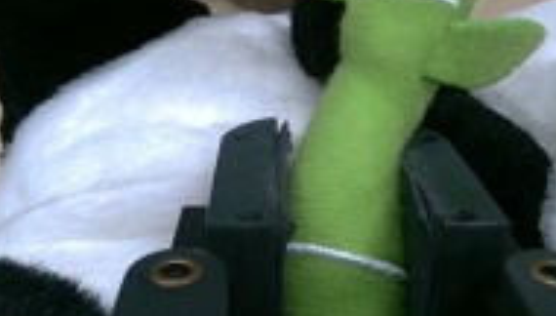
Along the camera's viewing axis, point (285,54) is 13.7 cm out.
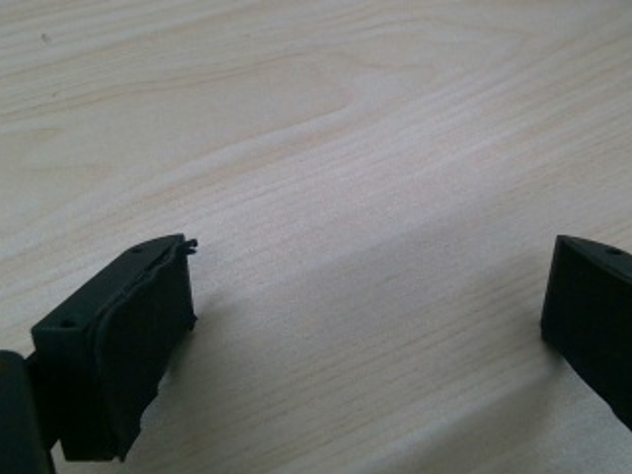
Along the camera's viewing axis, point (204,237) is 11.3 cm out.
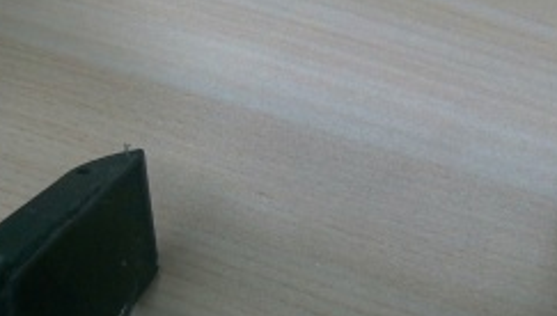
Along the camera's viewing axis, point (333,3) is 12.6 cm out.
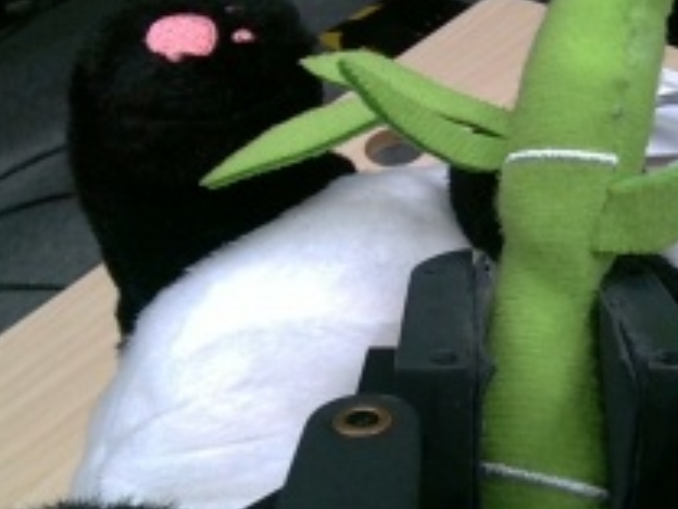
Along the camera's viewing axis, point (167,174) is 13.7 cm out.
